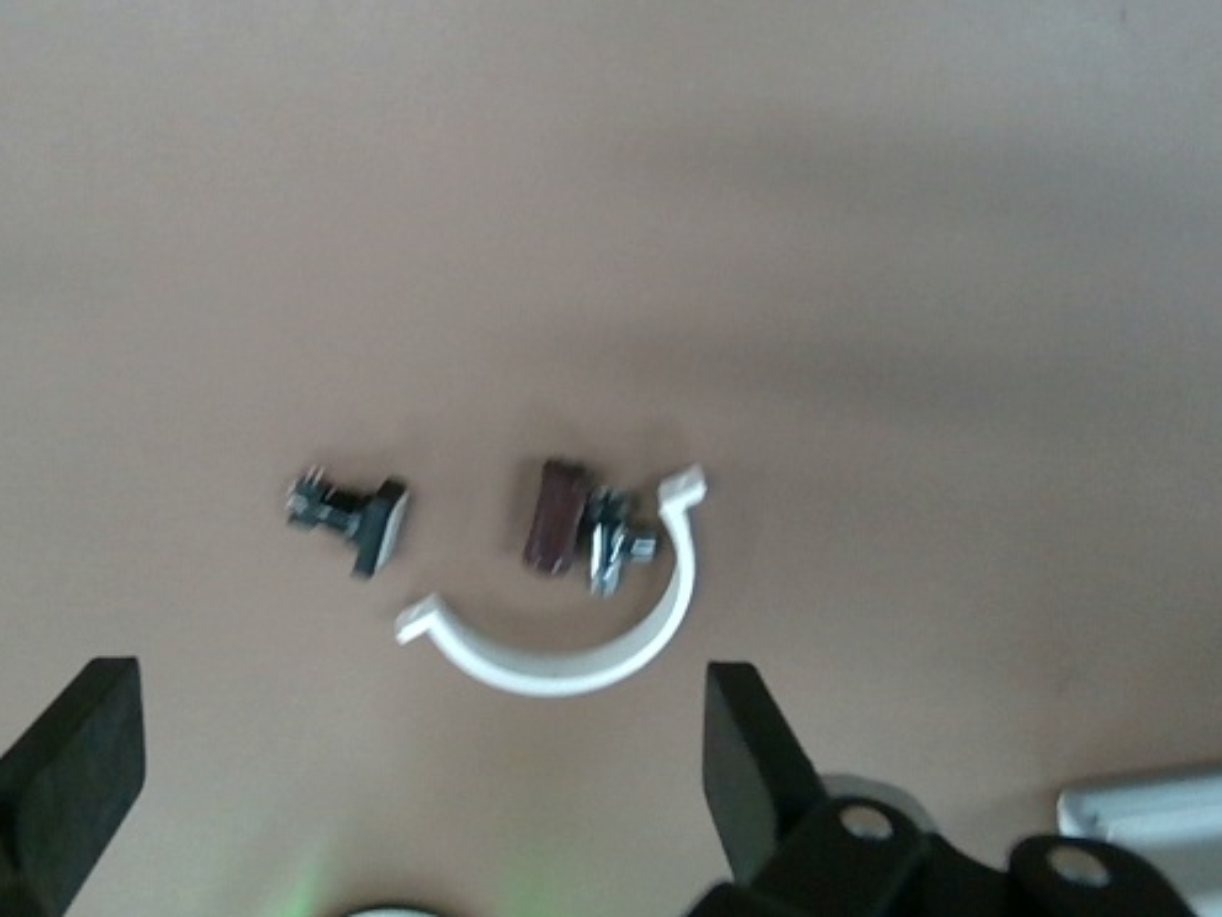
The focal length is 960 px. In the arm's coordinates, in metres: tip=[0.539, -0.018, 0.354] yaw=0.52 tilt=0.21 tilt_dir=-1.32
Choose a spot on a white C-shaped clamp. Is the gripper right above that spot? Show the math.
White C-shaped clamp: pixel (553, 679)
Where the gripper would land: (500, 274)
Error right in the image ~ 0.027 m
Error up in the image ~ -0.246 m
Image right, in the arm's axes = (cos(yaw), sin(yaw)) = (cos(0.52), sin(0.52)) = (0.868, 0.497)
Image up, in the arm's axes = (-sin(yaw), cos(yaw)) = (-0.497, 0.868)
Move = error right * image right + error up * image up = 0.027 * (0.868, 0.497) + (-0.246) * (-0.497, 0.868) = (0.146, -0.200) m
New position = tip + move = (0.539, -0.018) + (0.146, -0.200) = (0.685, -0.218) m
Distance to move = sqrt(0.146**2 + (-0.200)**2) = 0.248 m
Lined up (within 0.02 m)? 0.248 >= 0.02, so no
